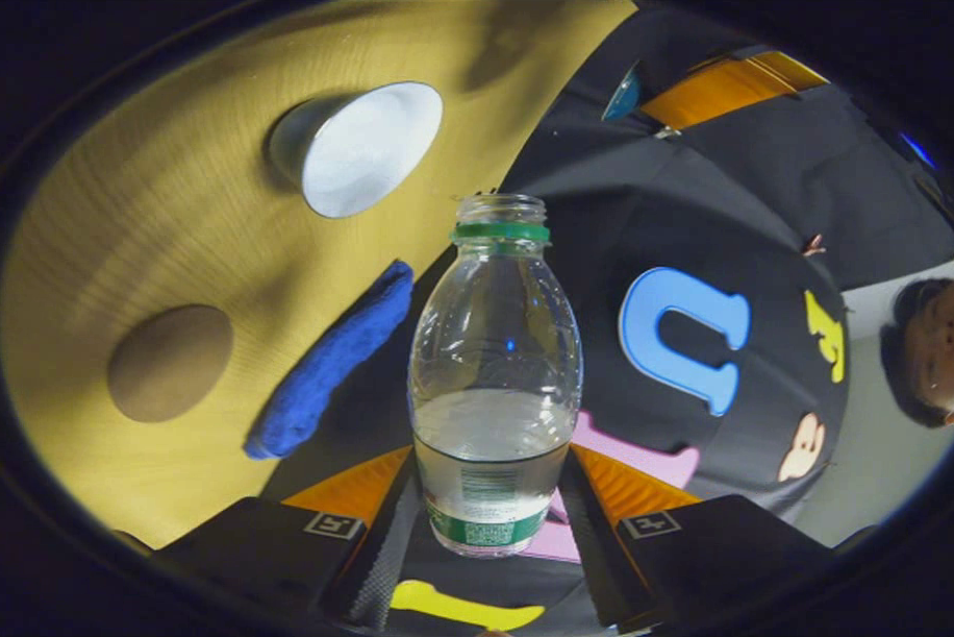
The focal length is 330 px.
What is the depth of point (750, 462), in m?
0.524
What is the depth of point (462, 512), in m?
0.113
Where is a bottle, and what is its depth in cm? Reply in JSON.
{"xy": [496, 351], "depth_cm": 9.9}
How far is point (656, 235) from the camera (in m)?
0.470
